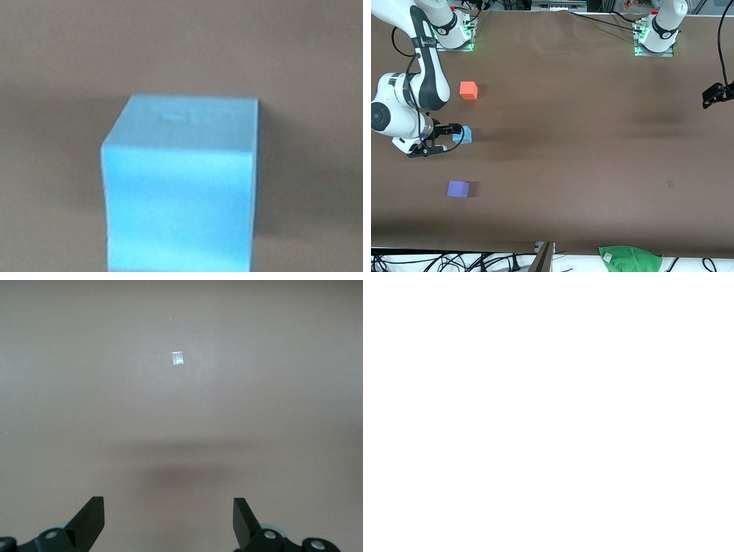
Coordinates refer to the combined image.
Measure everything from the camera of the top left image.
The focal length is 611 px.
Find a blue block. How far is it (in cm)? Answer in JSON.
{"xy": [183, 189], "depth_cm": 24.5}
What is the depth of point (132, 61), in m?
0.293
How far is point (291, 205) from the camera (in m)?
0.310
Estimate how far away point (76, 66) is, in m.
0.296
